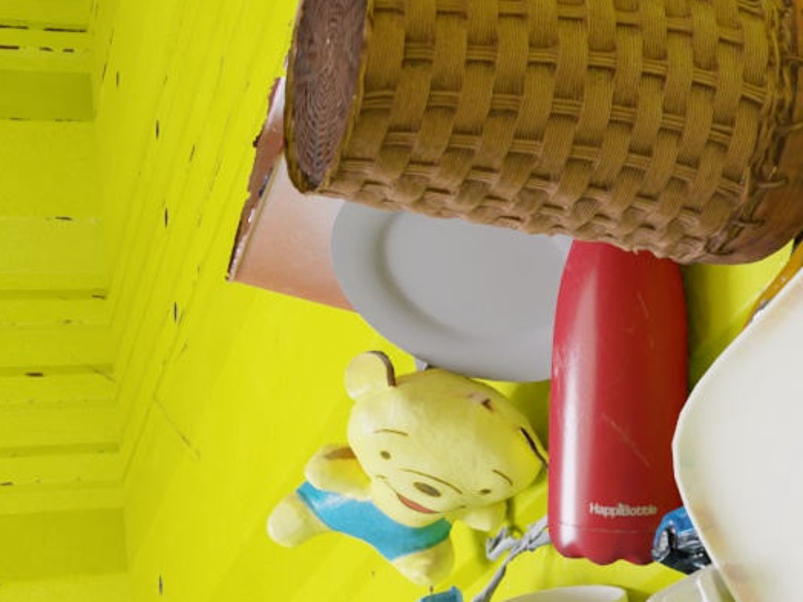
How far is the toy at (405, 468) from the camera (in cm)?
95.6
